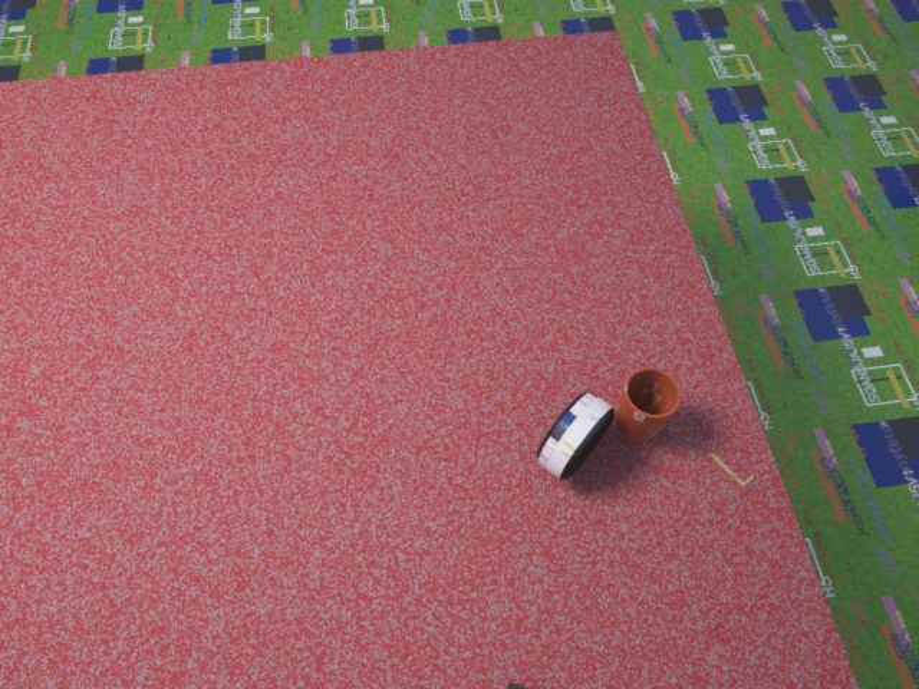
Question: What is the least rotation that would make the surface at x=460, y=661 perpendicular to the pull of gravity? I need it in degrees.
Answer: About 0°

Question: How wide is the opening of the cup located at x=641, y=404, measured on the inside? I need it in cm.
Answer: About 5 cm

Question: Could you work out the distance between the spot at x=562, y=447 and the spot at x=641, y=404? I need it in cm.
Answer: About 14 cm

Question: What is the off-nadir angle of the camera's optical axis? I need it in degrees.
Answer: About 30°

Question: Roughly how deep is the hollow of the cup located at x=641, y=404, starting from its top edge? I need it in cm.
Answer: About 7 cm

